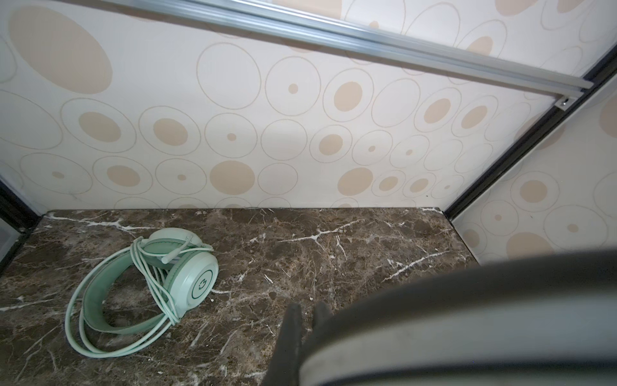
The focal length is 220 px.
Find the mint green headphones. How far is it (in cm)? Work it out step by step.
Position in the image: (174, 255)
Edges: (110, 256), (167, 329)
Span in pixels = √((167 − 110)² + (329 − 256)²) = 93 px
Actual span ≈ 16.8 cm
Depth = focal length × actual span / span in pixels = 220 × 16.8 / 93 = 39.7 cm
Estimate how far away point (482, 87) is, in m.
0.467
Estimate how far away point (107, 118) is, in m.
0.380
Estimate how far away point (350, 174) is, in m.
0.597
